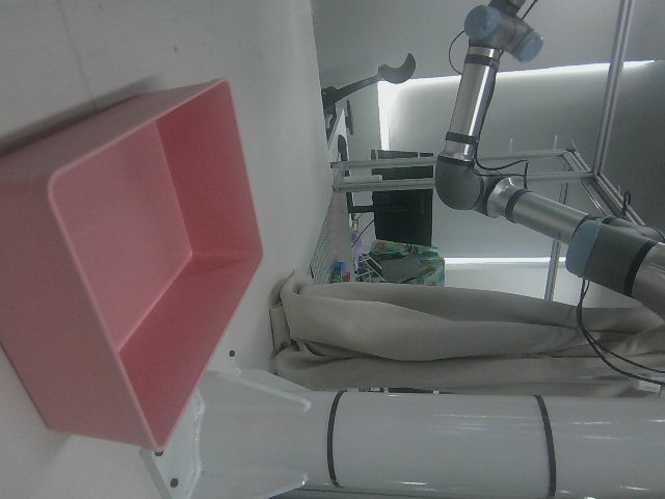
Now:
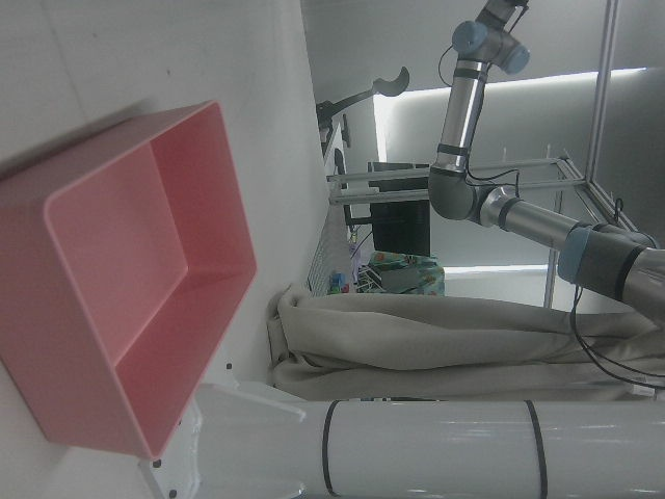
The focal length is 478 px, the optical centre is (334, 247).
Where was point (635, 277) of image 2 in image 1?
[645, 271]
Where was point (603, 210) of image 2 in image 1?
[610, 203]
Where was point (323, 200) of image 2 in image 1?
[327, 186]
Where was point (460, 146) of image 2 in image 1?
[469, 134]
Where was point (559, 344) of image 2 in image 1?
[565, 338]
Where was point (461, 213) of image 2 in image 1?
[468, 203]
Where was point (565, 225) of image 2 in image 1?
[574, 217]
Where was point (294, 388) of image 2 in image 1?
[296, 376]
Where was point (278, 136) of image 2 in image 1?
[284, 120]
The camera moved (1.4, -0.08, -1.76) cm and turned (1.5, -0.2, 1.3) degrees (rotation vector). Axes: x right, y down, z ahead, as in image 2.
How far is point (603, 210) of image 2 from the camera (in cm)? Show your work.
Match in image 1: (610, 203)
Lens distortion: small
Without the rotation = (610, 203) rotated by (-1.5, 0.2, -1.3) degrees = (611, 209)
Parallax in x = 611 − 603 = 8 px, too small to triangulate
Depth ≈ 146.9 cm
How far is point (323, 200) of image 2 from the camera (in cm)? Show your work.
Match in image 1: (327, 186)
Lens distortion: small
Without the rotation = (327, 186) rotated by (-1.5, 0.2, -1.3) degrees = (327, 199)
Parallax in x = 327 − 323 = 4 px, too small to triangulate
Depth ≈ 170.4 cm
